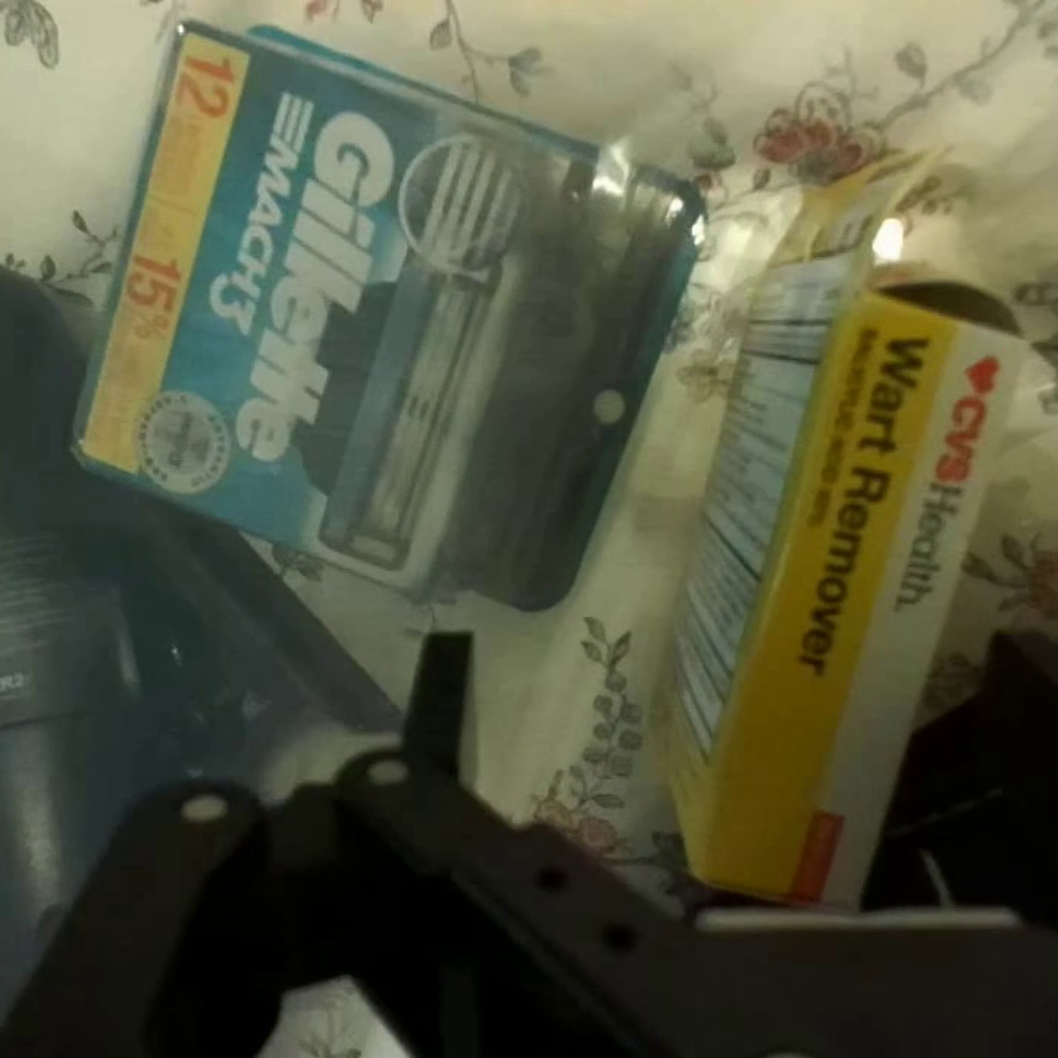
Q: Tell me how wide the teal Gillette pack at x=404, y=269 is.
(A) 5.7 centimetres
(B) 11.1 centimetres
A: B
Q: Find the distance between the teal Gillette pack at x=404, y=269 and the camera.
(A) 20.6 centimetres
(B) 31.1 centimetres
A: A
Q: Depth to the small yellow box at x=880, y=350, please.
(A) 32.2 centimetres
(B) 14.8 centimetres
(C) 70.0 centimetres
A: B
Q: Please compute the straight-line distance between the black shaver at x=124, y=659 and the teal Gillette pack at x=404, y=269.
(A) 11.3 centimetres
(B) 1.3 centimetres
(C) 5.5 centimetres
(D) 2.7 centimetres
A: A
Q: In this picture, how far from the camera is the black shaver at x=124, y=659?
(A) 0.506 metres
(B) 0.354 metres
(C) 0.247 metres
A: C
